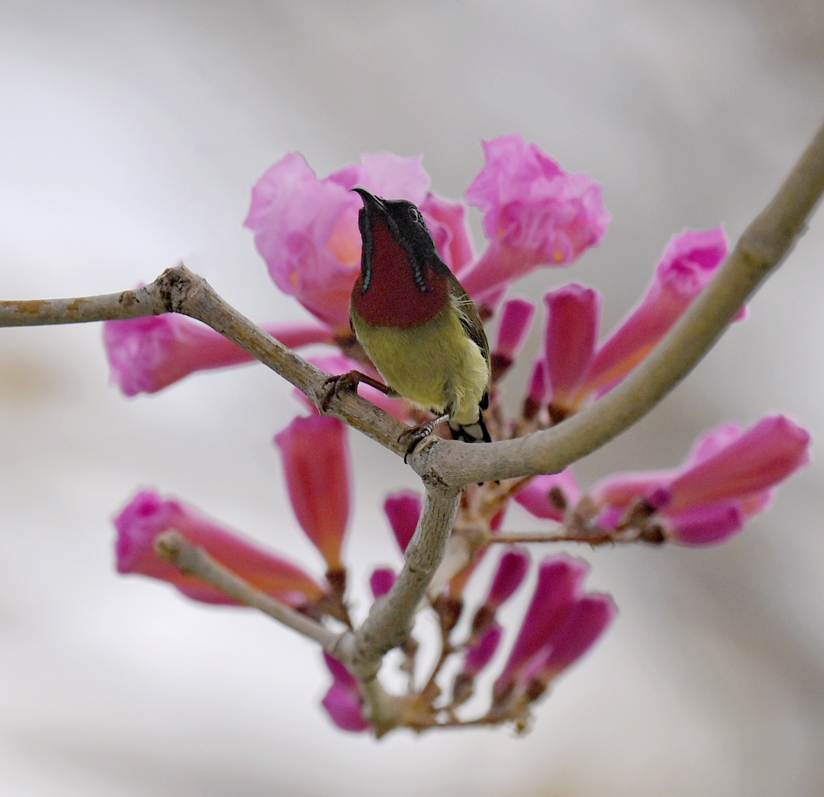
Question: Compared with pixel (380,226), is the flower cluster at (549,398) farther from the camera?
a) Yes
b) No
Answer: a) Yes

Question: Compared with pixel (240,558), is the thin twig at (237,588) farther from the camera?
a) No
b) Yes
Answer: a) No

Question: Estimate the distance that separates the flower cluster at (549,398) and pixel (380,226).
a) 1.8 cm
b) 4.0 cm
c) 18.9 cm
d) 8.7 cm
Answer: d) 8.7 cm

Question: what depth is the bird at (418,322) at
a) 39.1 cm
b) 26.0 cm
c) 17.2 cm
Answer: a) 39.1 cm

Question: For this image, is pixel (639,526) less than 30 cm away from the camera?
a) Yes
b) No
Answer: b) No

